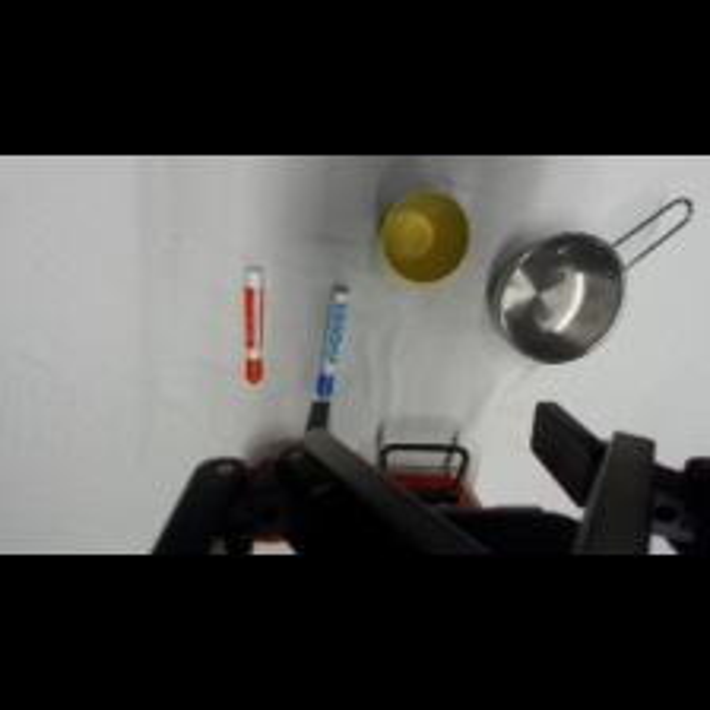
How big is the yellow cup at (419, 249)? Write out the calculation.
True size ≈ 8.5 cm
Opposite edges: (406, 278), (445, 198)
Size in the image = √((445 - 406)² + (278 - 198)²) = 89 px
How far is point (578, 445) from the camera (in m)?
0.119
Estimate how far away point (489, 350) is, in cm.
46.4
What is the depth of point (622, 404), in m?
0.502
